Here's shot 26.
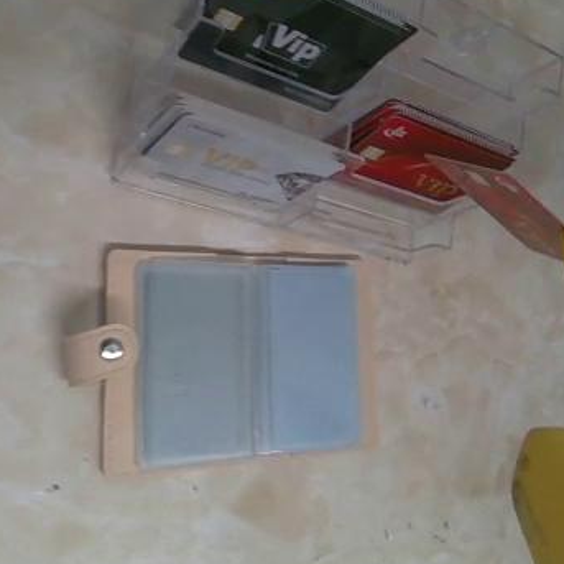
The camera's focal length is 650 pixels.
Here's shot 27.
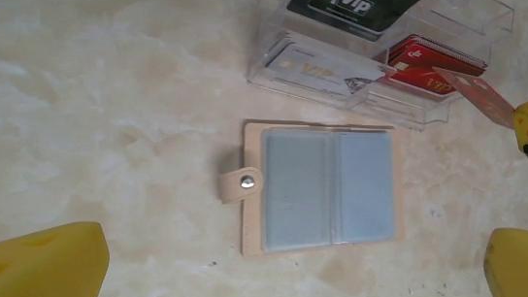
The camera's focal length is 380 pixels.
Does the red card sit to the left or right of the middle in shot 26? Right
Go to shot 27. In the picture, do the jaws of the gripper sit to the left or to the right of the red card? Left
